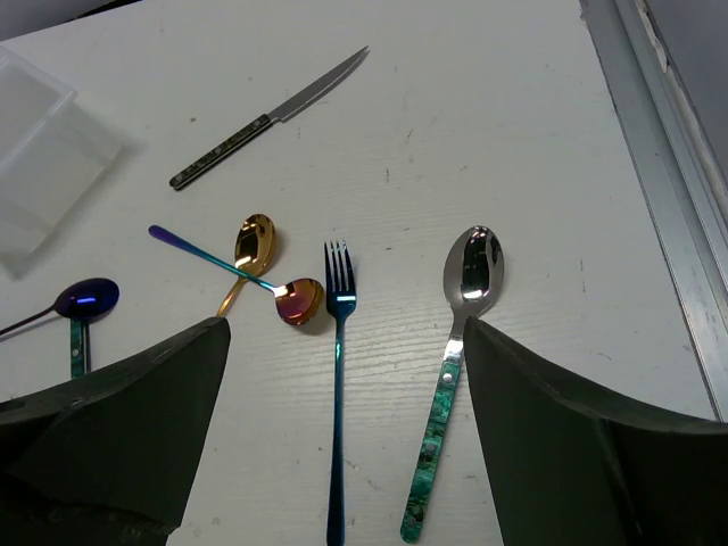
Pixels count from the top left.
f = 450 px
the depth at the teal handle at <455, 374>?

11.9 inches.

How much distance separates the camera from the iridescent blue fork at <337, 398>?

12.6 inches.

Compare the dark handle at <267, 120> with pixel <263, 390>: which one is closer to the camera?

Pixel <263, 390>.

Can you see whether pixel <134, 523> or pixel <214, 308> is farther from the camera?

Pixel <214, 308>.

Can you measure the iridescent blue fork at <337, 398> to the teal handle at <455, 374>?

3.4 inches.

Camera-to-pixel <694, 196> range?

12.5 inches.

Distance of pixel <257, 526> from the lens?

12.0 inches.

